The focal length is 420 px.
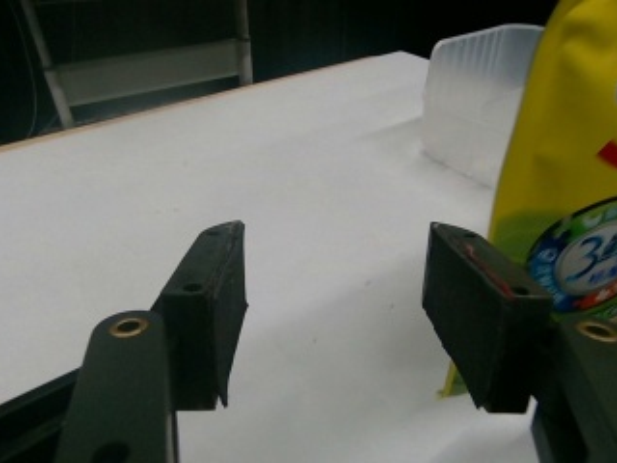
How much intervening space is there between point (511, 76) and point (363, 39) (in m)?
1.536

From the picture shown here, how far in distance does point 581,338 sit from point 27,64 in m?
1.738

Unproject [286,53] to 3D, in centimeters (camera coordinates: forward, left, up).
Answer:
(173.6, 9.4, 74.2)

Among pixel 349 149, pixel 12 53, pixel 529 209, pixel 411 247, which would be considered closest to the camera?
pixel 529 209

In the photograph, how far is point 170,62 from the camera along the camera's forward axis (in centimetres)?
157.9

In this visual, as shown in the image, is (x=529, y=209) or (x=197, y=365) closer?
(x=197, y=365)

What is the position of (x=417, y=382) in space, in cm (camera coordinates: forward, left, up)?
(20.7, -5.3, -7.4)

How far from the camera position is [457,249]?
88 mm

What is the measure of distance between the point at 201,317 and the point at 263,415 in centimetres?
13.8

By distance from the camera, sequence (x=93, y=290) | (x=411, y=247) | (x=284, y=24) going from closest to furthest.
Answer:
(x=93, y=290)
(x=411, y=247)
(x=284, y=24)

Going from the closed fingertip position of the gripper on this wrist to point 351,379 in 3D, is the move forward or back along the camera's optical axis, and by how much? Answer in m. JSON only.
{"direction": "forward", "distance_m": 0.094}

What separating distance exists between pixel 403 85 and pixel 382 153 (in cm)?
18.1

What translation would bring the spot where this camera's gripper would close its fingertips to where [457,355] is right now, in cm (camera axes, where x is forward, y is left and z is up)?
(-2.6, -2.5, -1.8)

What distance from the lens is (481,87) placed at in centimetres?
40.6

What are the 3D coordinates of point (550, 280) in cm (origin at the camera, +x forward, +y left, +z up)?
(14.7, -8.4, -1.7)

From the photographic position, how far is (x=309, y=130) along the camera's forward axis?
0.422m

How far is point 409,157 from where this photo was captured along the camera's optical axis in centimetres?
38.4

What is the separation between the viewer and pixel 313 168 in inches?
14.34

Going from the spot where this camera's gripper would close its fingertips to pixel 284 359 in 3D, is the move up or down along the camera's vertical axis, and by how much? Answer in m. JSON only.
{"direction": "down", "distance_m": 0.058}

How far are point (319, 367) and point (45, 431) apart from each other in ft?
0.533

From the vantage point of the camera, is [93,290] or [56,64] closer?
[93,290]

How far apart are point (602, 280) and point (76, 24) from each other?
1.663 meters

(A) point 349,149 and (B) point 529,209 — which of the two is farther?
(A) point 349,149

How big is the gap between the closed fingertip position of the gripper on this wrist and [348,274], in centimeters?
15.2

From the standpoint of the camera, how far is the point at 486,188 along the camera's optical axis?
1.138ft

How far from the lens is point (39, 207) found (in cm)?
31.1

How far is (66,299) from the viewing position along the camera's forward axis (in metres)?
0.241
